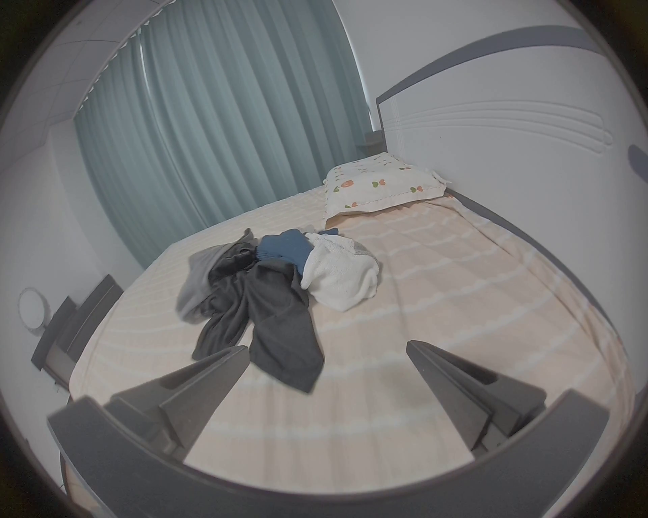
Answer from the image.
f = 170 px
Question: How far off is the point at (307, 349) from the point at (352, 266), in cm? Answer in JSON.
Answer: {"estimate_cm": 15.2}

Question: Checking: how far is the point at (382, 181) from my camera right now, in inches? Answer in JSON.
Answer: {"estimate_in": 21.2}

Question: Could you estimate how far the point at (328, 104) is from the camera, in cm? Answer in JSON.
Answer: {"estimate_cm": 105.2}

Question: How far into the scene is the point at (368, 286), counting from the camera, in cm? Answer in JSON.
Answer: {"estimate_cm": 30.0}

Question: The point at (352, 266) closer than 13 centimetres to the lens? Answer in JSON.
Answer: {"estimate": false}

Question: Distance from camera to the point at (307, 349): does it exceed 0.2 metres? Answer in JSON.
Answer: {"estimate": true}

